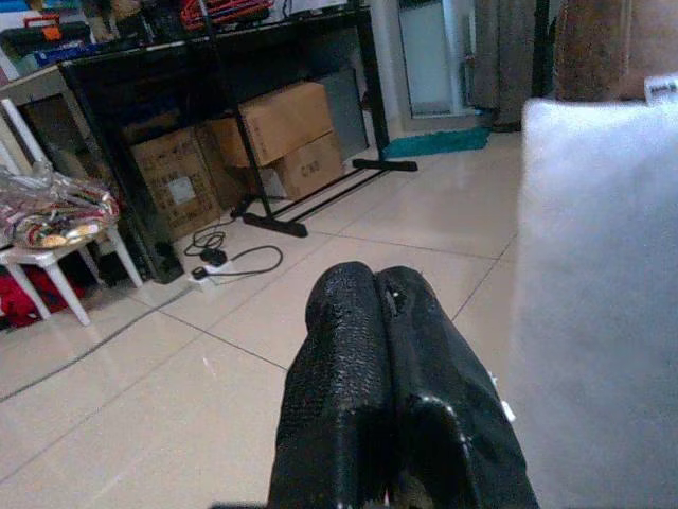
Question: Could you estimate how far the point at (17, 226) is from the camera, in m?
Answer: 1.136

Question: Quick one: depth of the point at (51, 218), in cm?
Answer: 115.6

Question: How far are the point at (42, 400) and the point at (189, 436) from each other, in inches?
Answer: 17.5

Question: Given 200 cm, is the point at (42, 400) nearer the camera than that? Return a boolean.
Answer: true

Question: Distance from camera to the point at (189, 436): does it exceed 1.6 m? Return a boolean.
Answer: false

